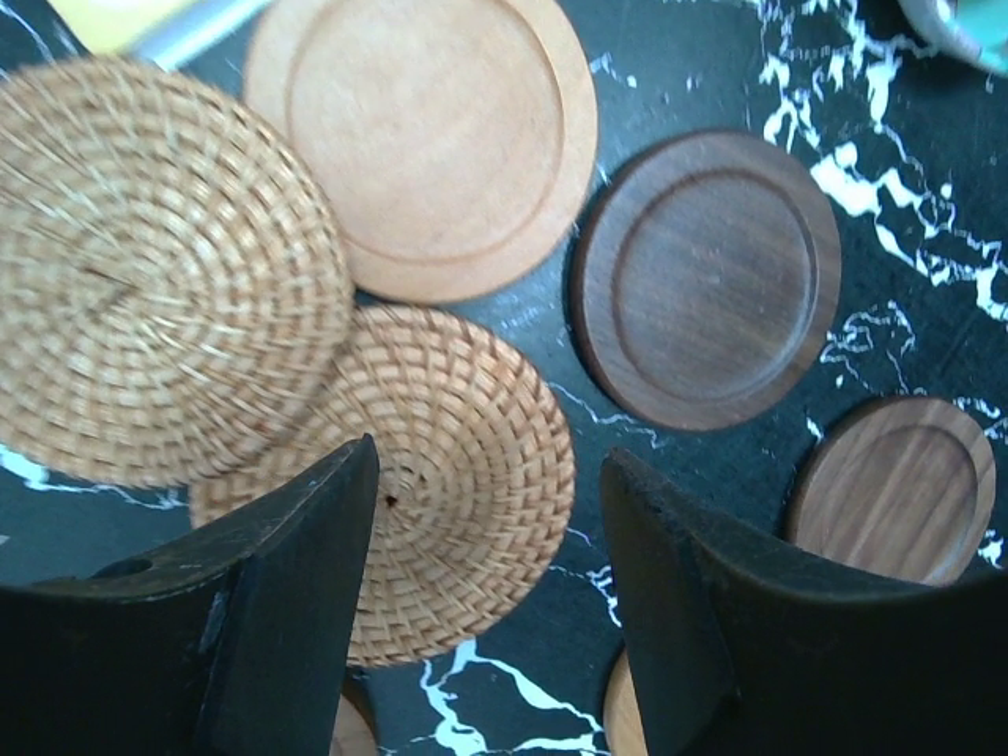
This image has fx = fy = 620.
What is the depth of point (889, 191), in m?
0.199
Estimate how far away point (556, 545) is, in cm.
19.1
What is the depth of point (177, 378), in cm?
15.0
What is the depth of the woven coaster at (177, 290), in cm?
14.6
